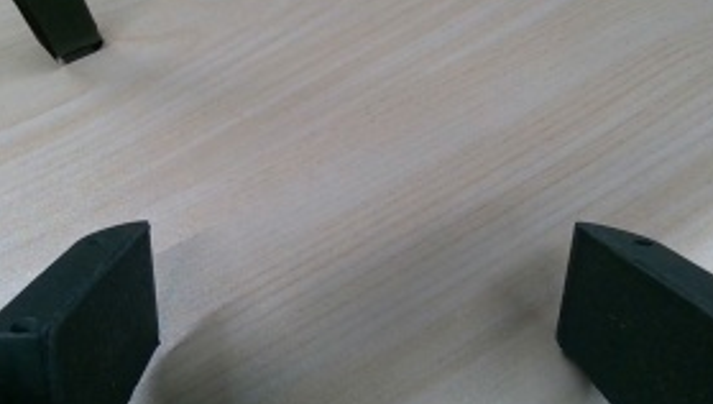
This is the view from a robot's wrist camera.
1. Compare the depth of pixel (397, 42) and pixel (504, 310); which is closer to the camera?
pixel (504, 310)
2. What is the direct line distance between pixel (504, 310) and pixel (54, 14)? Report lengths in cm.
17.5
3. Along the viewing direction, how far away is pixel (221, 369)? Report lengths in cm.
13.7
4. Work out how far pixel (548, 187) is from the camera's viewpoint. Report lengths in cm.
17.3
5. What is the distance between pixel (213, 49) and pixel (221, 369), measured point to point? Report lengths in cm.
12.5
